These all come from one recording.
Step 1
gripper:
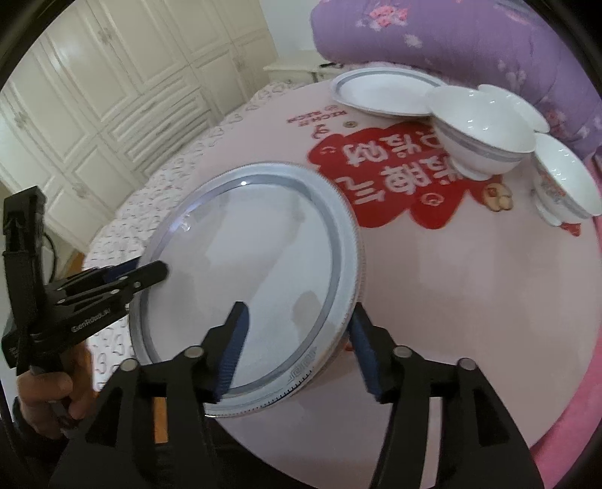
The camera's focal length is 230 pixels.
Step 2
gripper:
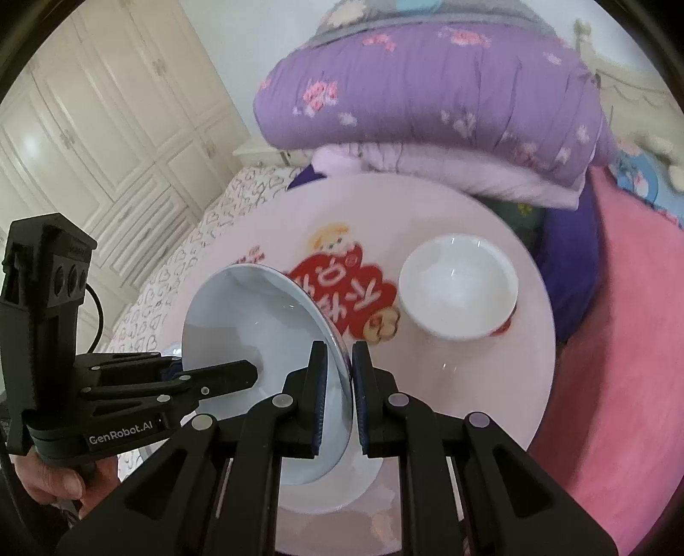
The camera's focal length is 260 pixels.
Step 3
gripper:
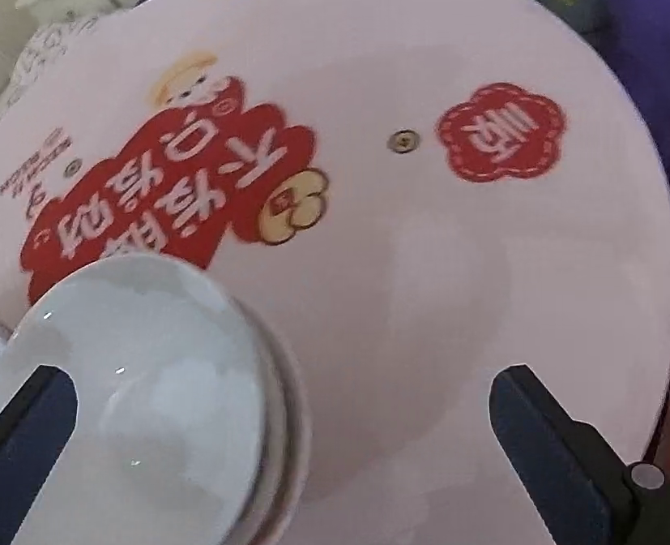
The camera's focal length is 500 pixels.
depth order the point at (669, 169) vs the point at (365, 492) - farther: point at (669, 169)
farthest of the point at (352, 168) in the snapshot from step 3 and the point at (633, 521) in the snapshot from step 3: point at (352, 168) in the snapshot from step 3
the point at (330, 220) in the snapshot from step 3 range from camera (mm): 271
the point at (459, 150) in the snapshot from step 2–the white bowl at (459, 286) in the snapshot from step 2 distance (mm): 454
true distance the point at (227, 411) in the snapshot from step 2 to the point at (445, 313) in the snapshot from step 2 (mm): 217
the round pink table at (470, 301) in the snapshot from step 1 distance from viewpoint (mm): 137
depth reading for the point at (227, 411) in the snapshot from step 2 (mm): 157
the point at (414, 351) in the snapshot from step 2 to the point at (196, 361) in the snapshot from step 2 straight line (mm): 213
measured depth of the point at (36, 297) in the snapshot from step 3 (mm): 307
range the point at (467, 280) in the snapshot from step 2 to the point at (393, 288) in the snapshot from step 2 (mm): 95
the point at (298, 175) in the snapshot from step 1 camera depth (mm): 163
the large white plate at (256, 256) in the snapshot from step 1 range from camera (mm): 166
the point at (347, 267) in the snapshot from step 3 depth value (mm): 255
